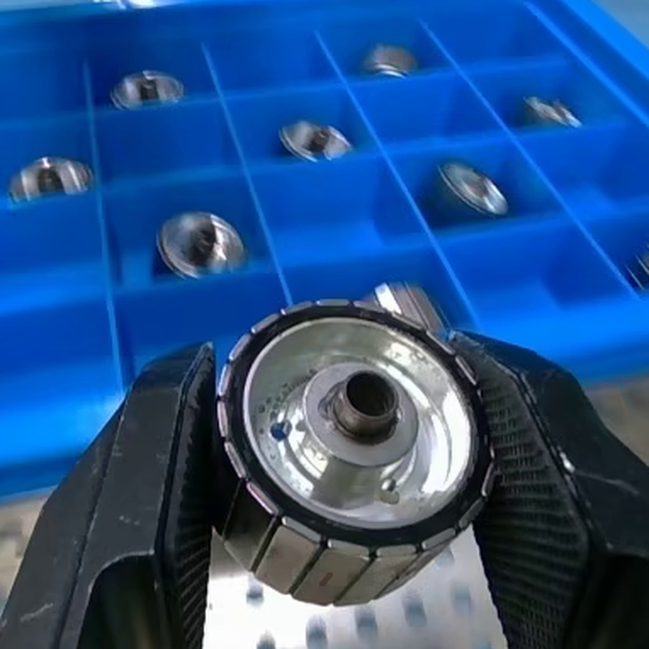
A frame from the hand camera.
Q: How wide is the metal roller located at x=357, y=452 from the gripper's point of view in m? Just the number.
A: 0.03
